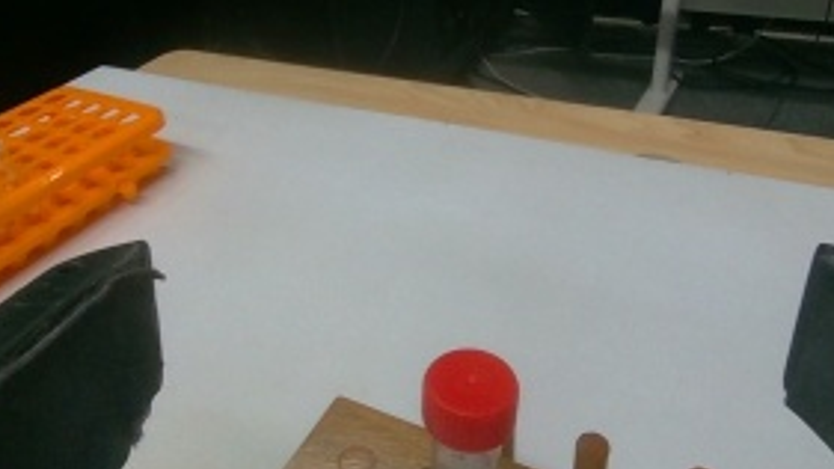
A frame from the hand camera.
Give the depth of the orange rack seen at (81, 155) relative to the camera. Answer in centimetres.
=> 41.1 cm
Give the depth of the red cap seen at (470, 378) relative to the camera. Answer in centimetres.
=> 13.7 cm
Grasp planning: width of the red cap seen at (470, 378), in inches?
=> 0.8 in
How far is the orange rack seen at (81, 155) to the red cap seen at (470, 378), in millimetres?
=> 361 mm
